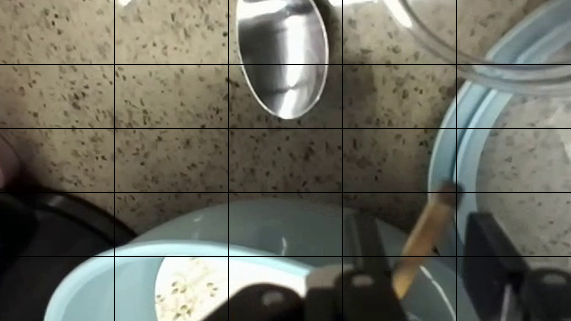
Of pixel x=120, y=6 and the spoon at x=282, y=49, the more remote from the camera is pixel x=120, y=6.
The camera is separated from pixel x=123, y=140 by 0.323 meters.
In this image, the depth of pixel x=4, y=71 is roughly 0.329 meters.
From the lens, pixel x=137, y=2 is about 0.274 meters away.
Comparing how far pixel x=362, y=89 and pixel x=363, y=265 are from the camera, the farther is pixel x=362, y=89.
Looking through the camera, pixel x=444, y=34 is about 0.228 meters away.
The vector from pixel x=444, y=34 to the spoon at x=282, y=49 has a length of 0.060 meters.
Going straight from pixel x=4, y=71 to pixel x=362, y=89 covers 0.192 meters.
